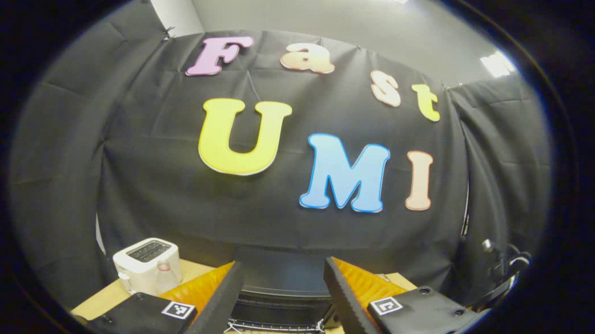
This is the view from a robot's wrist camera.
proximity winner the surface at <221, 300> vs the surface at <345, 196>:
the surface at <221, 300>
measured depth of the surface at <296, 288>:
324 mm
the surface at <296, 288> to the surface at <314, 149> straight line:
531 mm
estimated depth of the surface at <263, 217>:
639 mm
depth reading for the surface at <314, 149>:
689 mm
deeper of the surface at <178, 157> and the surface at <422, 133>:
the surface at <422, 133>
